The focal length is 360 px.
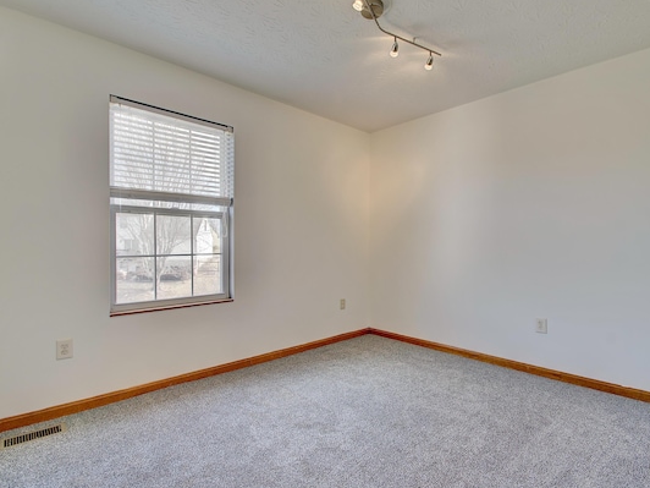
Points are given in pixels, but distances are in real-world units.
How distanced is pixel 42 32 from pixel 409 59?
7.52 feet

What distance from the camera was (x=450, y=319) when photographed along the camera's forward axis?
11.5 ft

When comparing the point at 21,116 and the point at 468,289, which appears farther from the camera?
the point at 468,289

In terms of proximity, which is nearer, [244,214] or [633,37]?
[633,37]

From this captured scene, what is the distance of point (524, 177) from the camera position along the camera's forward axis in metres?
2.98

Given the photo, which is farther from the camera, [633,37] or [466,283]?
[466,283]

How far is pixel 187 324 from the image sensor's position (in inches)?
112

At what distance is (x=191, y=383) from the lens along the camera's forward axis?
9.18 feet

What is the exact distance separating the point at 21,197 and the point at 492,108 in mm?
3504

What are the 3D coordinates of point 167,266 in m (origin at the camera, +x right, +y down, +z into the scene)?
(-1.17, 0.17, 2.78)

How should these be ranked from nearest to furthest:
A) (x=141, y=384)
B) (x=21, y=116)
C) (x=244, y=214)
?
(x=21, y=116) < (x=141, y=384) < (x=244, y=214)

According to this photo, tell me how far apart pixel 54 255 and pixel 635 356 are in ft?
12.7

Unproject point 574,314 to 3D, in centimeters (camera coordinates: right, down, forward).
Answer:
(192, 54, 270)

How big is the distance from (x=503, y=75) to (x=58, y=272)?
11.1 feet

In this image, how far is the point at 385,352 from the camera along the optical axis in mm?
3528

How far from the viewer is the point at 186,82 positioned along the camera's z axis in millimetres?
2814

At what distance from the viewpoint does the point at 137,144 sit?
2.60 meters

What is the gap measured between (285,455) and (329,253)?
2.27 m

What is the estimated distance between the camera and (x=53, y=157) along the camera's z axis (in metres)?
2.28

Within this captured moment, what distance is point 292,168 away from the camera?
3.52 metres

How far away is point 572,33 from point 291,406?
295 centimetres

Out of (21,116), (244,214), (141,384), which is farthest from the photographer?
(244,214)

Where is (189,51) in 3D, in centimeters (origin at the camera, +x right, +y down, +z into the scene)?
(-92, -131, 254)
